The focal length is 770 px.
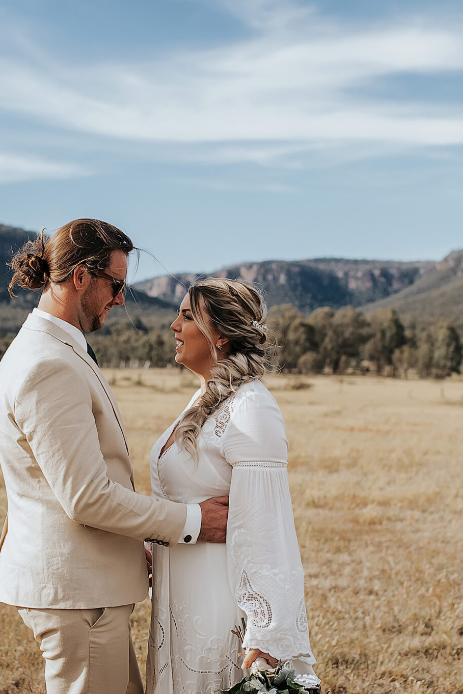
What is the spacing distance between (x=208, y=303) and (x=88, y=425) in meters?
0.84

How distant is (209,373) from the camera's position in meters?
3.56

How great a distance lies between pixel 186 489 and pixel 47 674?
3.23 ft

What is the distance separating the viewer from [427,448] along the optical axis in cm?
2182

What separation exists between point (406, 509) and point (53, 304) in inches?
440

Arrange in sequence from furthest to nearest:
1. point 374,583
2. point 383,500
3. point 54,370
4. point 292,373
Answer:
point 292,373 → point 383,500 → point 374,583 → point 54,370

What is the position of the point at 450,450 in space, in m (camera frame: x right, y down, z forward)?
(5.95, 2.89, 21.59)

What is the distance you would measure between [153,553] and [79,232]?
1.54m

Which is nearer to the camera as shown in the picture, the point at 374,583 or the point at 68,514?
the point at 68,514

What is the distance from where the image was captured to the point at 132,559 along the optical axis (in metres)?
3.28

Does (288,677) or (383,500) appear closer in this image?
(288,677)

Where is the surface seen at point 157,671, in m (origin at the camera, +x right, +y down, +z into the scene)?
(-0.34, 1.47, 3.39)

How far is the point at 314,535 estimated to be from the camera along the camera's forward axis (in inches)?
433

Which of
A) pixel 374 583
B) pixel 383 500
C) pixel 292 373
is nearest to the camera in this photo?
pixel 374 583

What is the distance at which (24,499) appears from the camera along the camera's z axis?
3162 millimetres

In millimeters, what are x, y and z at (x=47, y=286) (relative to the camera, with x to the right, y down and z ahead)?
(-799, -258, 3276)

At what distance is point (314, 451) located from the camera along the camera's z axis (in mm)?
20193

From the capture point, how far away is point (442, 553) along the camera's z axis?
10.4 m

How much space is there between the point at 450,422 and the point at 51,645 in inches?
1182

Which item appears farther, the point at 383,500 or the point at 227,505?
the point at 383,500

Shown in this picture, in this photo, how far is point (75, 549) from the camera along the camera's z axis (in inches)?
121

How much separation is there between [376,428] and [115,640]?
24759 mm

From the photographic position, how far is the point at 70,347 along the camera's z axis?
3.08 meters
